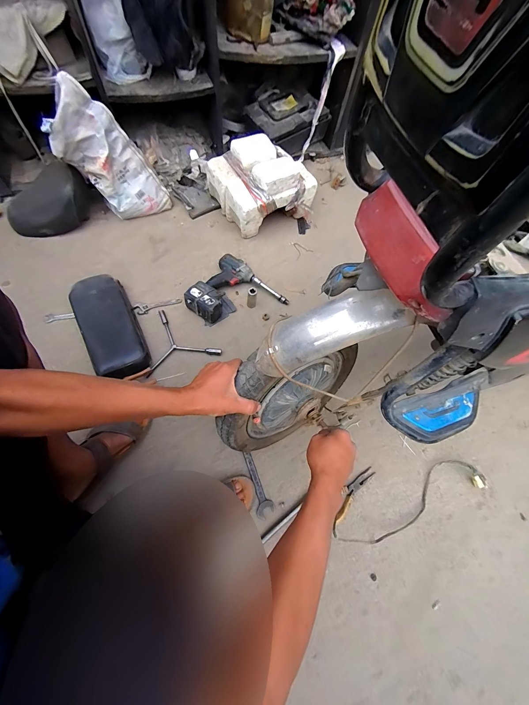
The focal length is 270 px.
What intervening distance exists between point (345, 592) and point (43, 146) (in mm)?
1686

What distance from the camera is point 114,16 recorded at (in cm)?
78.3

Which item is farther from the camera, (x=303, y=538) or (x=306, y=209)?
(x=306, y=209)

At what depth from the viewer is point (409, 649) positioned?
55.3 cm

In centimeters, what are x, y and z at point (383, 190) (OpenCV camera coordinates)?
(11.4, -15.6, 25.5)

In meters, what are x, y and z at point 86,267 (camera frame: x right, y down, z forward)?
(-0.579, -0.276, 0.861)

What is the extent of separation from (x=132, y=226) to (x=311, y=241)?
0.663m

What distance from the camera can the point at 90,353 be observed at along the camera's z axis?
0.705m

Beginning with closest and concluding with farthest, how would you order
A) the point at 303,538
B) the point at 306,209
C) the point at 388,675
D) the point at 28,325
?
the point at 303,538 < the point at 388,675 < the point at 28,325 < the point at 306,209

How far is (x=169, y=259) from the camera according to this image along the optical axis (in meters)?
0.923

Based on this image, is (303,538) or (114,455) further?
(114,455)

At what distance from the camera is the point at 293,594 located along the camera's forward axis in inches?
12.71

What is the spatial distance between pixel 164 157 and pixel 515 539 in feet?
5.403

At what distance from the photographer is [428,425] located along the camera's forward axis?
44.1 cm

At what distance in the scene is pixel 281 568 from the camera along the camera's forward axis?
1.121 feet

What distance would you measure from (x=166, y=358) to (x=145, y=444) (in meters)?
0.240

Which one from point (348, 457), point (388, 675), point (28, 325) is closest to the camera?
point (348, 457)

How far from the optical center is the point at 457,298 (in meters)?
0.208

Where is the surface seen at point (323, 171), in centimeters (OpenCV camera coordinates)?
(26.4, -80.3, 117.7)

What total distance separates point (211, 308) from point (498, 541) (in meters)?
0.950

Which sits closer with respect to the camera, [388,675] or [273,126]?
[388,675]

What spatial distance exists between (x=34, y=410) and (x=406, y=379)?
19.35 inches

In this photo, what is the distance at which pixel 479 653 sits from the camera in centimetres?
54.8
